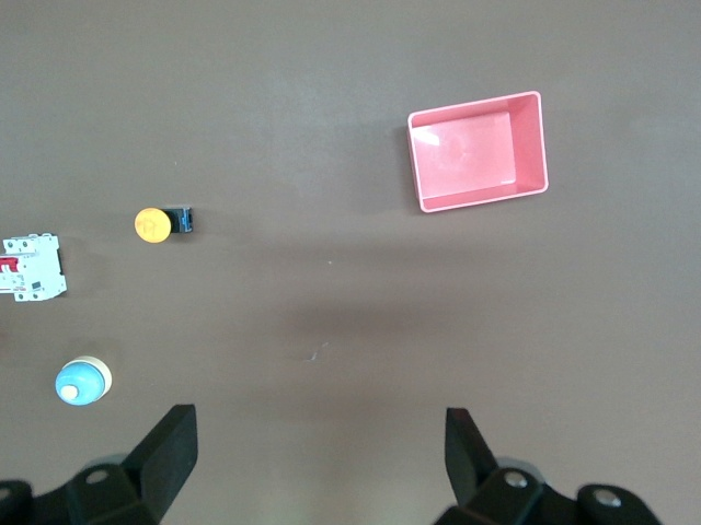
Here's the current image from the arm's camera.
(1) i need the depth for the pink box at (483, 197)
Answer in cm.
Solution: 50.0cm.
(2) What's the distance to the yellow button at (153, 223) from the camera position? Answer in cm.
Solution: 46.6cm.
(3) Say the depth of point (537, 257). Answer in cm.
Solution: 55.8cm.
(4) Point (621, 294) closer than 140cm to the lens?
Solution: Yes.
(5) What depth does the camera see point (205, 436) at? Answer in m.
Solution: 0.604m.
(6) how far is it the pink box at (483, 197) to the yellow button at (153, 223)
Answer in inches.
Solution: 14.8in.
